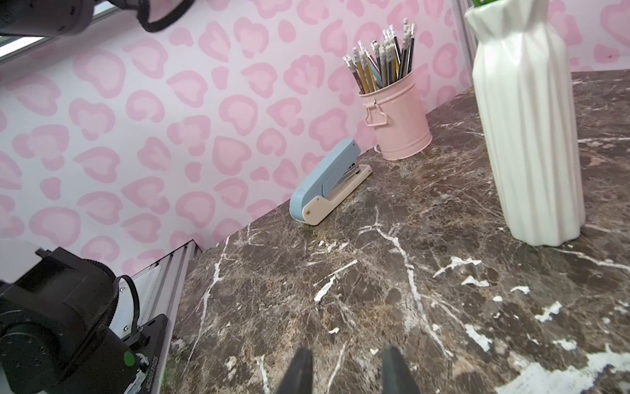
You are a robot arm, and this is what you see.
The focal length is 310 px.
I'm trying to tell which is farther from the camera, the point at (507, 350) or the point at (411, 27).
point at (411, 27)
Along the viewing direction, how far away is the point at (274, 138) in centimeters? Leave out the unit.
63.4
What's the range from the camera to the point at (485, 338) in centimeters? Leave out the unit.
20.7
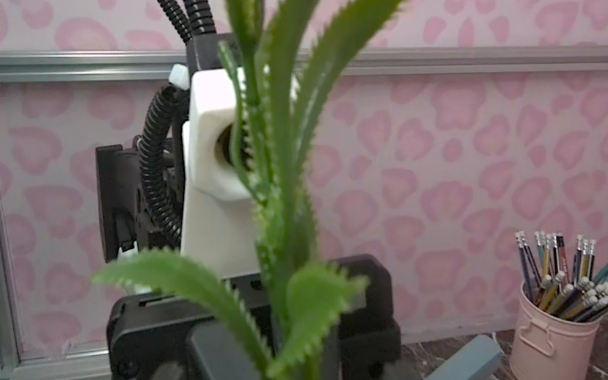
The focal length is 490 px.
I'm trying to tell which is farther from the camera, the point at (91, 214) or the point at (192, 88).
point at (91, 214)
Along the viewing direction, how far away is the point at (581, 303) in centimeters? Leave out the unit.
63.5
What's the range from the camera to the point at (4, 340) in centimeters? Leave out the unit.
67.1
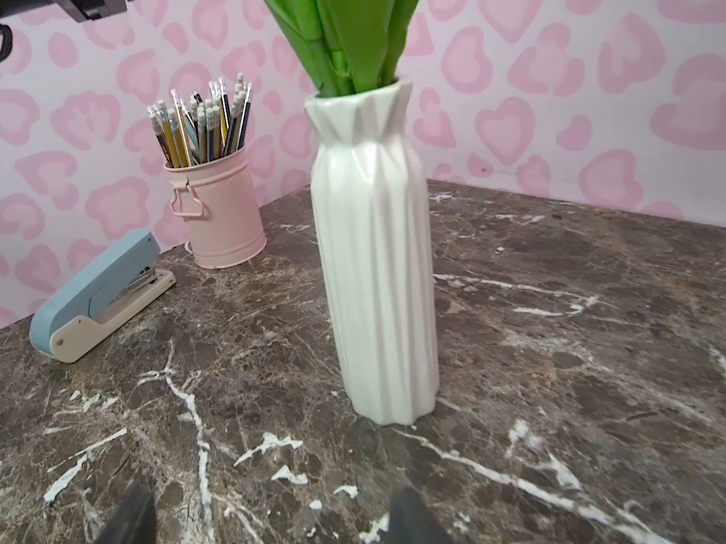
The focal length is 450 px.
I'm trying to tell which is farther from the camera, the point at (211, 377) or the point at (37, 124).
point at (37, 124)
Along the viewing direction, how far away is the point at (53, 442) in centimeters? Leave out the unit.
28.7
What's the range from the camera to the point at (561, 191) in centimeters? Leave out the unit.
55.9
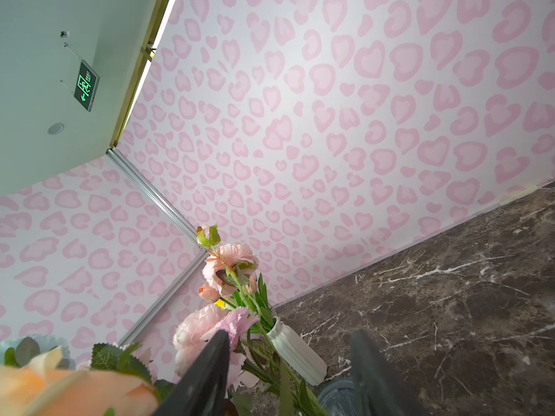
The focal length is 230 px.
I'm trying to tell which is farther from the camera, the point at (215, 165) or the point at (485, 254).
point at (215, 165)
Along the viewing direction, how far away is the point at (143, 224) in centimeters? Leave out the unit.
95.6
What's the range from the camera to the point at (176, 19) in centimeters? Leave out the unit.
68.2
